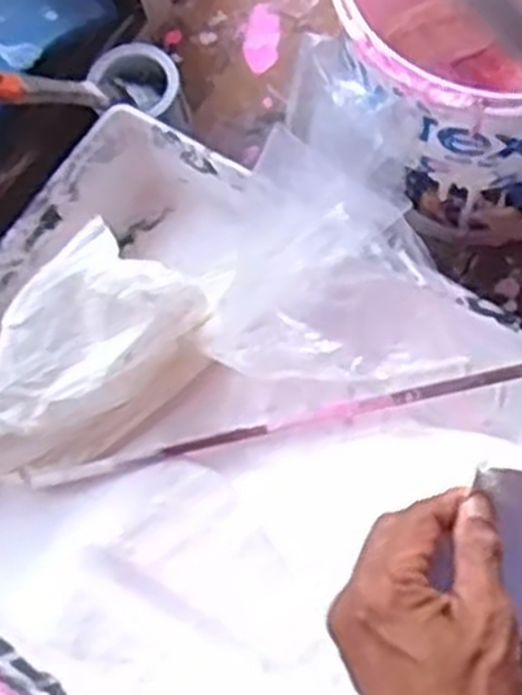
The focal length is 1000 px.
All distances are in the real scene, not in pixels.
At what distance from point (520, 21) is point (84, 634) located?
408mm

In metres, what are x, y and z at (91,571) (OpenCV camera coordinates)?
(-0.092, 0.121, 0.586)

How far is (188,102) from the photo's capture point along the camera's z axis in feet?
2.25

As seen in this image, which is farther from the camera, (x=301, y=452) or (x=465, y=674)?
(x=301, y=452)

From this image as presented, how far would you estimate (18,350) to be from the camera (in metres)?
0.58

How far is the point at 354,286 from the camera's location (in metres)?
0.52

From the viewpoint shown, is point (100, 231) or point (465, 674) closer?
point (465, 674)

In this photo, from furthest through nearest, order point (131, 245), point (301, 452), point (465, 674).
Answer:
1. point (131, 245)
2. point (301, 452)
3. point (465, 674)

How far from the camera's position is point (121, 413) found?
60.6 centimetres

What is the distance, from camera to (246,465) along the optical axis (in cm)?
58.9

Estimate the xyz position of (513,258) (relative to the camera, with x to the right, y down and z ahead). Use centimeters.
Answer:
(16.4, -5.7, 63.5)

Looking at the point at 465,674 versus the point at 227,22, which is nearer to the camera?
the point at 465,674

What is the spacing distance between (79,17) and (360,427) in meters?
0.31

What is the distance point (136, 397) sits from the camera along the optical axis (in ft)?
1.97

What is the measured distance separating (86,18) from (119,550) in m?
0.32

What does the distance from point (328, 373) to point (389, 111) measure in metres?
0.14

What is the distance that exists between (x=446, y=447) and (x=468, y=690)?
16.5 centimetres

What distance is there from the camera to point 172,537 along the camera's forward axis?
22.97 inches

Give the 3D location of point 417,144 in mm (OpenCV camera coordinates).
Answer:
(85, -110, 528)

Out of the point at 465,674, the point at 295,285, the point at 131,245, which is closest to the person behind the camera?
the point at 465,674

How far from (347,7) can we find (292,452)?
25.3 cm

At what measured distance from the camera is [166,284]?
22.54 inches

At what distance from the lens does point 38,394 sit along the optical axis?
0.59 meters
